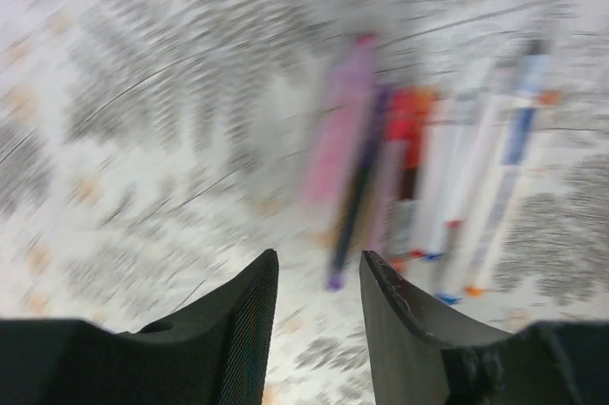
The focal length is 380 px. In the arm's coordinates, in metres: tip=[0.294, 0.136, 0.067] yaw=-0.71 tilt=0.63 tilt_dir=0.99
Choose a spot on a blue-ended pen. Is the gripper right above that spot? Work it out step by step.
Blue-ended pen: pixel (375, 130)
Going straight down, the gripper lands at: (331, 217)
Gap right in the picture ≈ 0.023 m
Gap up in the picture ≈ 0.047 m
Picture right, in the arm's axes = (cos(yaw), sin(yaw)) = (cos(-0.71), sin(-0.71)) = (0.758, -0.652)
Picture up, in the arm's axes = (-sin(yaw), cos(yaw)) = (0.652, 0.758)
Move = gap right × picture right + gap up × picture up = 0.023 × (0.758, -0.652) + 0.047 × (0.652, 0.758) = (0.048, 0.021) m
Target = tip + move = (0.294, 0.136) + (0.048, 0.021) = (0.342, 0.157) m
Length of the move = √(0.048² + 0.021²) = 0.052 m
Lined up (within 0.02 m)? 0.052 ≥ 0.02, so no
